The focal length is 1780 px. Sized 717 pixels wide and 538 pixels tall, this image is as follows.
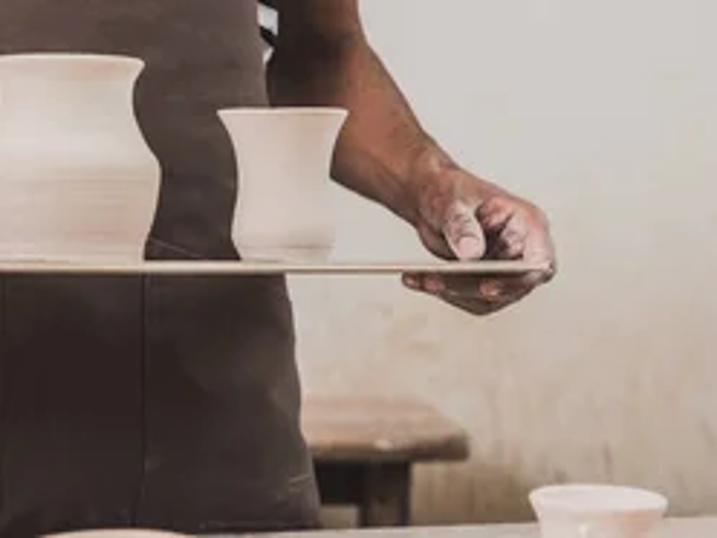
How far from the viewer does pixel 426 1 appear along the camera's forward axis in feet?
6.94

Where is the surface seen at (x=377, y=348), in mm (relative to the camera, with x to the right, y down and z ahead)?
(22, 94, 2127)

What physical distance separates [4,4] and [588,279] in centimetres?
103

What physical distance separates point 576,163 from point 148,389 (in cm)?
91

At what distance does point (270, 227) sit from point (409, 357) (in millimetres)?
867

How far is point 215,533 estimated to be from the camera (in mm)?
1437

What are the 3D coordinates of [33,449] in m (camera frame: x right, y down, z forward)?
(-0.26, 0.14, 1.40)

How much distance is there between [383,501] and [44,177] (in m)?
0.93

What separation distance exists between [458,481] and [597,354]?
0.77 ft

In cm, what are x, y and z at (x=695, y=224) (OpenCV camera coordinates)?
(42, -6, 227)

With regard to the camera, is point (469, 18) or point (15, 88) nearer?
point (15, 88)

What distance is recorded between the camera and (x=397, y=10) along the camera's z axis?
2.10 metres

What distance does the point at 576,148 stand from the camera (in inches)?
86.1

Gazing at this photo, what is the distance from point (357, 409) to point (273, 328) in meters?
0.64

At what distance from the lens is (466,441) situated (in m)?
2.16

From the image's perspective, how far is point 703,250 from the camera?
2.27 m

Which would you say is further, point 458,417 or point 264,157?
point 458,417

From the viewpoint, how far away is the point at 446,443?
2102mm

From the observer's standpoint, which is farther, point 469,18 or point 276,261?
point 469,18

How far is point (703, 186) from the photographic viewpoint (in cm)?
226

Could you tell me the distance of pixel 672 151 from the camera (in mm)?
2239
